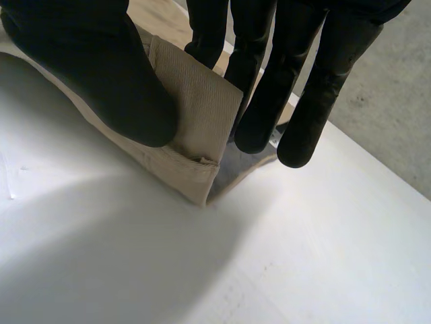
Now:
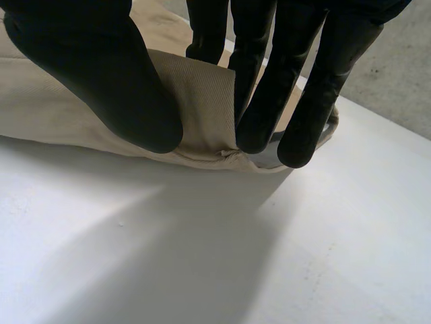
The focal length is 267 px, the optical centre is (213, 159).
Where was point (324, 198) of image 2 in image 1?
[275, 212]
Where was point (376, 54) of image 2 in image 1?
[365, 82]
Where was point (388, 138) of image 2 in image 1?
[361, 166]
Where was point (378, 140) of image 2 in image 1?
[350, 166]
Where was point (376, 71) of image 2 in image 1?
[362, 99]
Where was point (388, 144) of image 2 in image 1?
[358, 172]
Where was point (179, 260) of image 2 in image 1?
[72, 252]
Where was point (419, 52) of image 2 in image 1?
[405, 89]
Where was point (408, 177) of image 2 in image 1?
[370, 208]
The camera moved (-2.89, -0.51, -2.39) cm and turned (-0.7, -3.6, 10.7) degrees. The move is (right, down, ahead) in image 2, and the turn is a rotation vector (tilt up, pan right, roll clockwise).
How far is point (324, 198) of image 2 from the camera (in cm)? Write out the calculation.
Match in image 1: (275, 212)
Lens distortion: small
Without the rotation = (275, 212) rotated by (0.7, 3.6, -10.7) degrees = (301, 195)
Parallax in x = 301 - 324 = -23 px
Pixels from centre = 301 - 213 = 88 px
Depth = (focal length * move right - pixels from centre * move ahead) / parallax = (267 * (-2.89) - 88 * (-2.39)) / (-23) = (-771.63 - (-210.32)) / (-23) = -561.31 / (-23) = 24.4 cm
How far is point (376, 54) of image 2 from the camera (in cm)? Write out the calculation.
Match in image 1: (365, 82)
Lens distortion: small
Without the rotation = (365, 82) rotated by (0.7, 3.6, -10.7) degrees = (370, 46)
Parallax in y = 46 - 54 = -8 px, too small to triangulate
Depth ~ 56.1 cm
